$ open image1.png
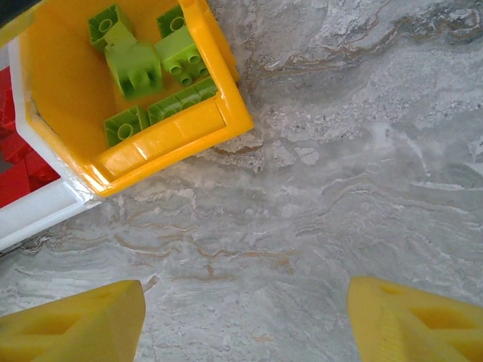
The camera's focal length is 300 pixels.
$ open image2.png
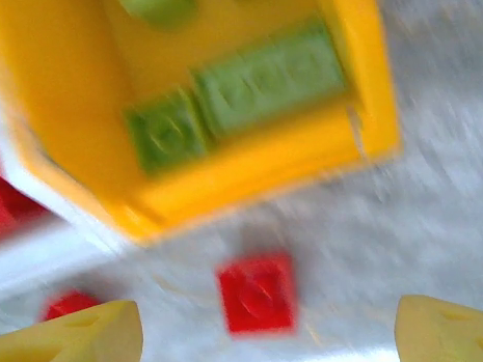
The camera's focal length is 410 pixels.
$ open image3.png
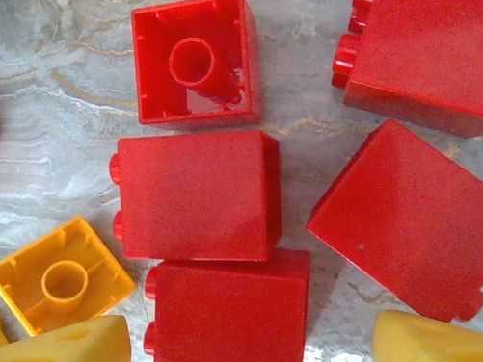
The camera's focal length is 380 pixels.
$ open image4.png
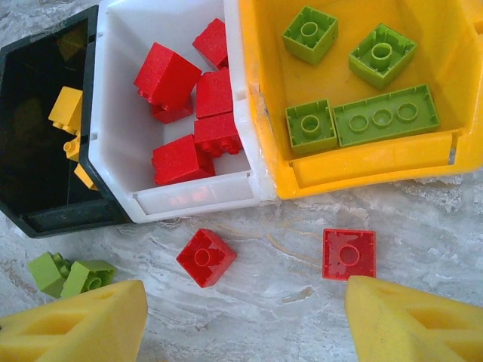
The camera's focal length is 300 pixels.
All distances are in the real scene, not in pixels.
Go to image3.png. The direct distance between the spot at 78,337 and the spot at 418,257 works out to three inches.
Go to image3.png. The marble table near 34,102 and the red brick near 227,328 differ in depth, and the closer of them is the red brick.
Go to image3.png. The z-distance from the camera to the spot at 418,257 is three inches.
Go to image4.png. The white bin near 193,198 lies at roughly eight inches from the camera.
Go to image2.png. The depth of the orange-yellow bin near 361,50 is four inches.
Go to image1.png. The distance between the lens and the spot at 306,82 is eight inches.
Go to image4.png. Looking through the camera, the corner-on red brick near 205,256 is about nine inches away.
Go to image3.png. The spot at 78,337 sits three inches from the camera.
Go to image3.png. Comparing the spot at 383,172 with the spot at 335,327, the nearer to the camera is the spot at 383,172.
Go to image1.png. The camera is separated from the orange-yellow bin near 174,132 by seven inches.
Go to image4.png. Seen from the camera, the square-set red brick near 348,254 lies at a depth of seven inches.
